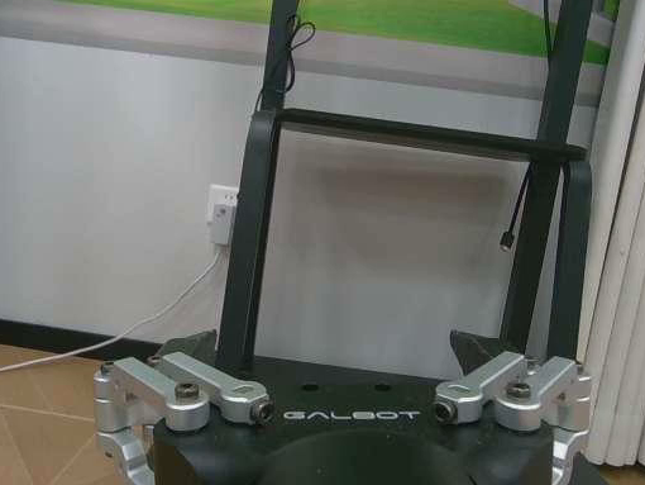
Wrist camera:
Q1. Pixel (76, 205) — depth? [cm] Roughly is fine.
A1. 107 centimetres

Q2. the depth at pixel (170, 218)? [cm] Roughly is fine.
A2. 107 centimetres

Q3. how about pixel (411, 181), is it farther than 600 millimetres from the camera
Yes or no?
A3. yes

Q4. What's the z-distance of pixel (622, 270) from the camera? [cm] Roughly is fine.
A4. 90 centimetres

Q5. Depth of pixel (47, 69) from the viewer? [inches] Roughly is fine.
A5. 40 inches

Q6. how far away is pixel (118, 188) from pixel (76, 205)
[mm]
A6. 105 millimetres

